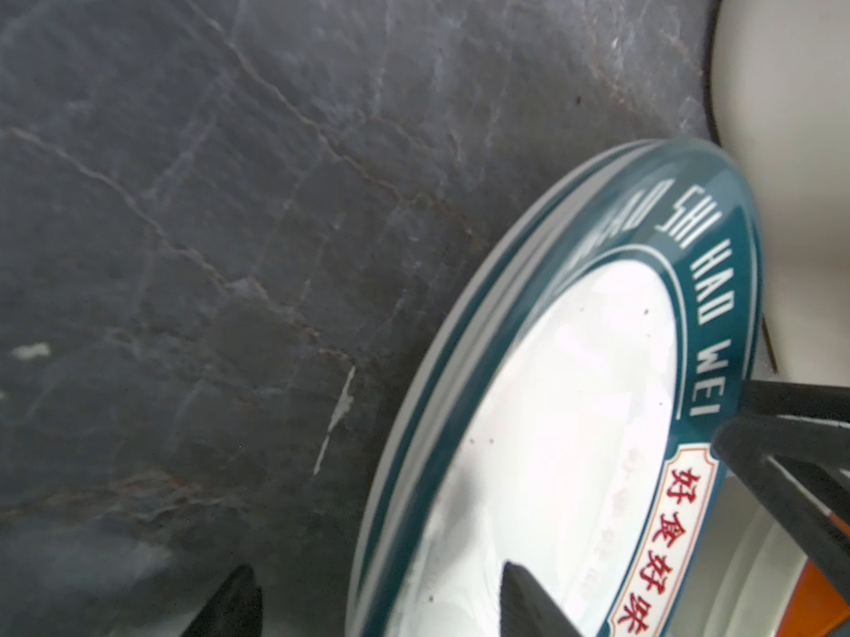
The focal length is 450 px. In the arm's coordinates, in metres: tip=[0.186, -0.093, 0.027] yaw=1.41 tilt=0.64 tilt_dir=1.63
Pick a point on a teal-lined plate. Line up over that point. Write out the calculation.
Teal-lined plate: at (549, 465)
Spot straight below the gripper: (323, 520)
Offset right in the picture ≈ 0.071 m
Offset up in the picture ≈ -0.005 m (measured in the arm's xy plane; from this camera angle, the point appears above the landing spot)
Picture right, in the arm's axes = (cos(yaw), sin(yaw)) = (cos(1.41), sin(1.41)) = (0.160, 0.987)
Picture up, in the arm's axes = (-sin(yaw), cos(yaw)) = (-0.987, 0.160)
Move = offset right * picture right + offset up * picture up = 0.071 * (0.160, 0.987) + (-0.005) * (-0.987, 0.160) = (0.016, 0.069) m
Target = tip + move = (0.186, -0.093) + (0.016, 0.069) = (0.202, -0.024) m
Length of the move = sqrt(0.016^2 + 0.069^2) = 0.071 m
Already lined up (within 0.02 m)? 0.071 >= 0.02, so no
